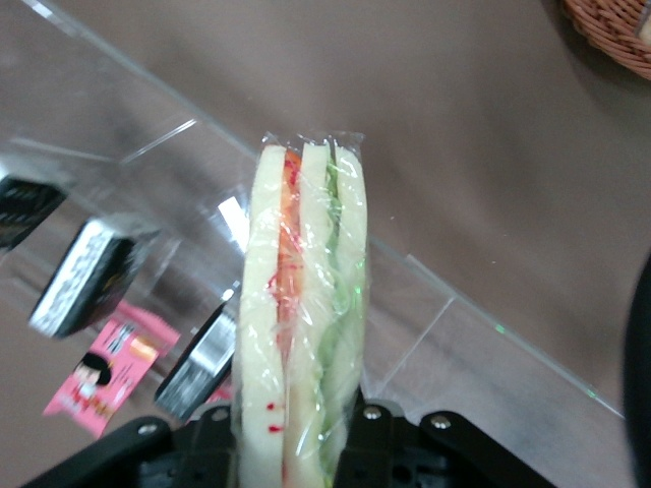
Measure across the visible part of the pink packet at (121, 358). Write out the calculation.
Real size ≈ 10.9 cm
Edges: (77, 421), (153, 314)
Apparent size = √((153 − 77)² + (421 − 314)²) = 131 px
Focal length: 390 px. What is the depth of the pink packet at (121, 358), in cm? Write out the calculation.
Depth = focal length × real size ÷ apparent size = 390 × 10.9 ÷ 131 = 32.5 cm
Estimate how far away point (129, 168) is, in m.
0.222
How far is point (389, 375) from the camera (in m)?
0.230
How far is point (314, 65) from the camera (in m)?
0.343
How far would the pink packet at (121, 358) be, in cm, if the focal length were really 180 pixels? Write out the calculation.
Depth = focal length × real size ÷ apparent size = 180 × 10.9 ÷ 131 = 15.0 cm
